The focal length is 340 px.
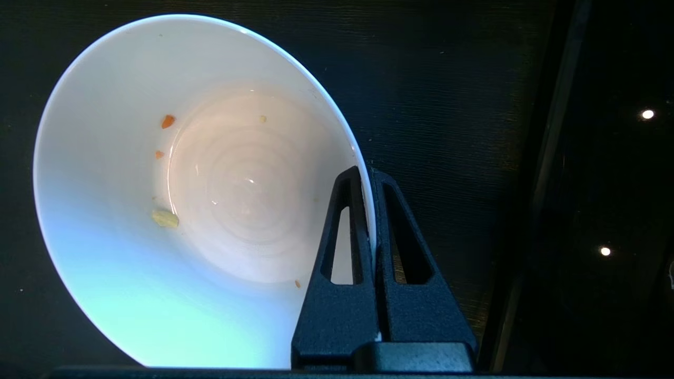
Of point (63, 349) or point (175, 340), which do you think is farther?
point (63, 349)

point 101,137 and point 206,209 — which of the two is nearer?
point 101,137

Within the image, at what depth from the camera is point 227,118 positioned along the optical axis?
0.485 ft

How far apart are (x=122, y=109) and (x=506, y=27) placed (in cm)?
15.2

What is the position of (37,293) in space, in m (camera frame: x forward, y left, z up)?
(0.196, 0.174, -0.059)

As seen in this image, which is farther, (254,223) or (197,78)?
(254,223)

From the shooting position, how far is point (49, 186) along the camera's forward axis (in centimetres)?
12.0

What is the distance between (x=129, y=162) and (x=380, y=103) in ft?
0.355

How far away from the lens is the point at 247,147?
15.1 centimetres

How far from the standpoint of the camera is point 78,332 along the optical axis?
0.644 feet

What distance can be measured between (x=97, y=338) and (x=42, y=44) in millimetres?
159

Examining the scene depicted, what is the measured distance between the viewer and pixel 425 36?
139 millimetres

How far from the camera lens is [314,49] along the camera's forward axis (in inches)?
5.75

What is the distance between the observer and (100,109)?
122mm

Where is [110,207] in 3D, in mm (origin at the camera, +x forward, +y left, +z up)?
(137, 92, -6)

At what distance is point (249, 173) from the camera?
154 millimetres

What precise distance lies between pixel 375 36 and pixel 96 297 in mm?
150

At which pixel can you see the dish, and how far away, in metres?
[210, 185], 0.157 metres
